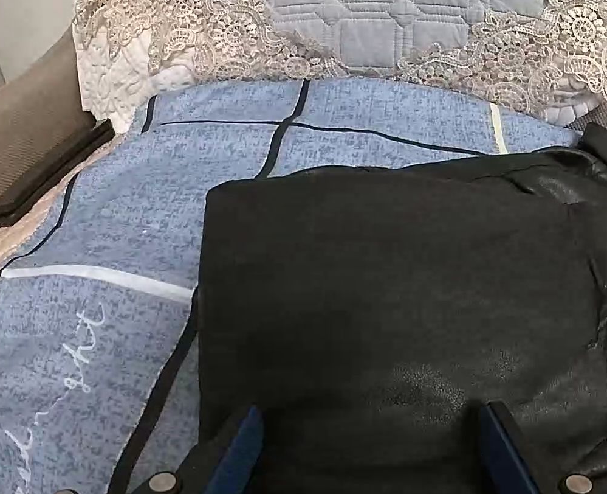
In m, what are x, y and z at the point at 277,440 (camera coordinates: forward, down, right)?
(0.105, 0.059, -0.010)

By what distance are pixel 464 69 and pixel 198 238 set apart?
0.26 metres

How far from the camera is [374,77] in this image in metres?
0.32

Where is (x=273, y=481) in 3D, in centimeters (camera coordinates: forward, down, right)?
(9.6, 6.9, -1.2)

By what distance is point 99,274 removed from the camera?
174 mm

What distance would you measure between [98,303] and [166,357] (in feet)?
0.17

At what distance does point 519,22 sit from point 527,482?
0.33 metres

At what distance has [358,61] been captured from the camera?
31.0cm

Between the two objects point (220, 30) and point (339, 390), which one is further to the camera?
point (220, 30)

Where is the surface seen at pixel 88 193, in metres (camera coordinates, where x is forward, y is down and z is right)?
(0.247, -0.046, -0.163)

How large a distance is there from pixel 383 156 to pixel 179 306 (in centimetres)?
15.7

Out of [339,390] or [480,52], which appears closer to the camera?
[339,390]

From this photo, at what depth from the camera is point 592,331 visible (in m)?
0.11

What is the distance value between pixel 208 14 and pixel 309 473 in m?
0.39

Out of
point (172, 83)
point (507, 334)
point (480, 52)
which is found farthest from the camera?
point (172, 83)

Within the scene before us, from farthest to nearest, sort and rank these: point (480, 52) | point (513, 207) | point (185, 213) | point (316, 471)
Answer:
point (480, 52), point (185, 213), point (513, 207), point (316, 471)

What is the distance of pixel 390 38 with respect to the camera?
29.0cm

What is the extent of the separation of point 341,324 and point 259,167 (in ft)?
0.46

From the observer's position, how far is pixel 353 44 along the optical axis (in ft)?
0.99

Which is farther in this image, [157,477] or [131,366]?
[131,366]

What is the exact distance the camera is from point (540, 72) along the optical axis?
0.26 metres

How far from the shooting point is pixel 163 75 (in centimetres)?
35.7

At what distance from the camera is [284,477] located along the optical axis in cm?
9.7
